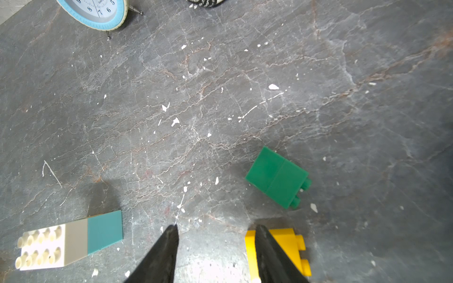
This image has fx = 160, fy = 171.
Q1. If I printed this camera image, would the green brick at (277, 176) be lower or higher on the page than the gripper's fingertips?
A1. Higher

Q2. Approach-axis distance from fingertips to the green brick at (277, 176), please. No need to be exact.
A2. 40 millimeters

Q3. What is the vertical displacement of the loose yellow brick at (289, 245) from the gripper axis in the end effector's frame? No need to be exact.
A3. Down: 29 millimeters

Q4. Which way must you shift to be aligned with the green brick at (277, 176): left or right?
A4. Right

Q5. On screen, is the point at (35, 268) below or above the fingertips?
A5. Below

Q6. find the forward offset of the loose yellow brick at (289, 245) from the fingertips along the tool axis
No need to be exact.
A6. 11 millimeters

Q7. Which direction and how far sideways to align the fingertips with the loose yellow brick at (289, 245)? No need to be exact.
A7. Right: 52 millimeters

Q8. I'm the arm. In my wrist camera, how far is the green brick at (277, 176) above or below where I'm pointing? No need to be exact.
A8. Up: 8 millimeters

